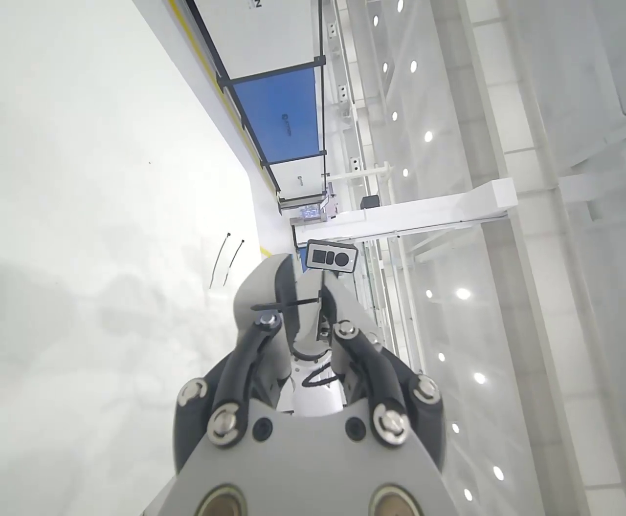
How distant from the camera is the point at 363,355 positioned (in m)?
0.076

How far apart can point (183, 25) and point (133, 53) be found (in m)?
1.254

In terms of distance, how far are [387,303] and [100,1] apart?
489.3 centimetres

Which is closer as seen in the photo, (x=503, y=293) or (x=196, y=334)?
(x=196, y=334)

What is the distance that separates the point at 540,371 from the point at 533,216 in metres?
1.800

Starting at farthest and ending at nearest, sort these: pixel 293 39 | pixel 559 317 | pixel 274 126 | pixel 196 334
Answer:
1. pixel 559 317
2. pixel 274 126
3. pixel 293 39
4. pixel 196 334

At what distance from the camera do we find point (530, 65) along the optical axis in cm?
250.0

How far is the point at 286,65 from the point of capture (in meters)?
1.263

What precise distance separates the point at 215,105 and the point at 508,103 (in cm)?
334.7

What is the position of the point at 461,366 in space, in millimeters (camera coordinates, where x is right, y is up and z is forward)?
(2570, -1733, 3564)

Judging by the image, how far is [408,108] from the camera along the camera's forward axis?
12.930ft

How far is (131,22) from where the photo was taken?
0.254 meters

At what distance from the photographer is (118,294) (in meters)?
0.208

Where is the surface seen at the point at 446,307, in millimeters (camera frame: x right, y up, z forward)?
(2461, -809, 3786)

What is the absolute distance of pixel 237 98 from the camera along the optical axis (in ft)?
4.620

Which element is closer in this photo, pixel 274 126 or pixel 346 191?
pixel 274 126

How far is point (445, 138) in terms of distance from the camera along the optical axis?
328.3cm

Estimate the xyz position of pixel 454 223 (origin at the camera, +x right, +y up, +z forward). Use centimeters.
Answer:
(200.8, 49.5, 292.6)

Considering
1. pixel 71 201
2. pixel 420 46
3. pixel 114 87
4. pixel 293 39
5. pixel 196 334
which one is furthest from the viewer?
pixel 420 46

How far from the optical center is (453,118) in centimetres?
309.5

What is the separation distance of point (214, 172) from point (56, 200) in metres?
0.305

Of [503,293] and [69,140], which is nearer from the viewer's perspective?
[69,140]

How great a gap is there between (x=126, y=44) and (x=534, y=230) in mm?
3645
